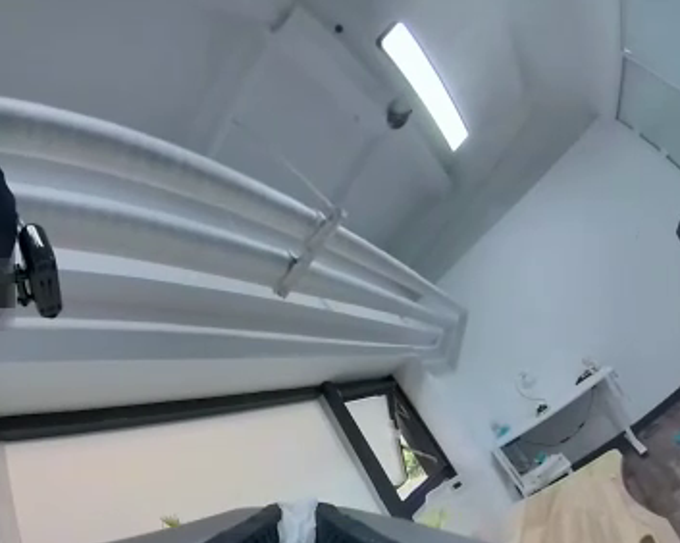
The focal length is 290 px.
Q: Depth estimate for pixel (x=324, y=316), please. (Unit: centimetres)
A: 158.6
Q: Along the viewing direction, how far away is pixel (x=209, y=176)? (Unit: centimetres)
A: 74.4
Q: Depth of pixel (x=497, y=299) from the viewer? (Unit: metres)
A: 2.837
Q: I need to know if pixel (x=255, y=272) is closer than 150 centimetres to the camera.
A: Yes.
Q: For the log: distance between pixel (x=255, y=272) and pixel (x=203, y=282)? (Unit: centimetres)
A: 19.9
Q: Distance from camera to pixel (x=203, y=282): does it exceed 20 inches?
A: Yes.
